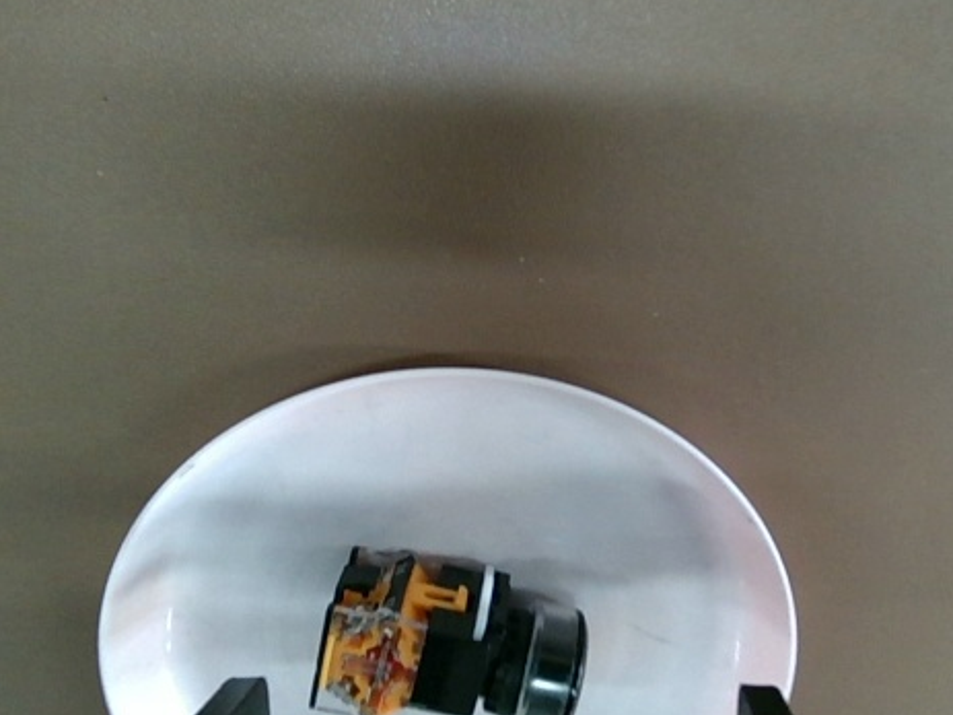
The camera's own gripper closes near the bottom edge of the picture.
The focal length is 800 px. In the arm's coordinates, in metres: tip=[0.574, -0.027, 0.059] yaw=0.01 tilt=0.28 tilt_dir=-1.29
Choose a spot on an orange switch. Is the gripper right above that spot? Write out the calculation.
Orange switch: pixel (439, 641)
Spot straight below the gripper: (504, 551)
Error right in the image ≈ -0.017 m
Error up in the image ≈ -0.009 m
Image right, in the arm's axes = (cos(yaw), sin(yaw)) = (cos(0.01), sin(0.01)) = (1.000, 0.010)
Image up, in the arm's axes = (-sin(yaw), cos(yaw)) = (-0.010, 1.000)
Move = error right × image right + error up × image up = -0.017 × (1.000, 0.010) + (-0.009) × (-0.010, 1.000) = (-0.017, -0.009) m
New position = tip + move = (0.574, -0.027) + (-0.017, -0.009) = (0.557, -0.036) m
Length of the move = √((-0.017)² + (-0.009)²) = 0.019 m
Lined up (within 0.02 m)? 0.019 < 0.02, so yes
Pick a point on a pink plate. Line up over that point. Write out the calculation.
Pink plate: pixel (579, 460)
Spot straight below the gripper: (504, 551)
Error right in the image ≈ 0.020 m
Error up in the image ≈ 0.029 m
Image right, in the arm's axes = (cos(yaw), sin(yaw)) = (cos(0.01), sin(0.01)) = (1.000, 0.010)
Image up, in the arm's axes = (-sin(yaw), cos(yaw)) = (-0.010, 1.000)
Move = error right × image right + error up × image up = 0.020 × (1.000, 0.010) + 0.029 × (-0.010, 1.000) = (0.020, 0.029) m
New position = tip + move = (0.574, -0.027) + (0.020, 0.029) = (0.594, 0.002) m
Length of the move = √(0.020² + 0.029²) = 0.035 m
Lined up before the move (within 0.02 m)? 0.035 ≥ 0.02, so no
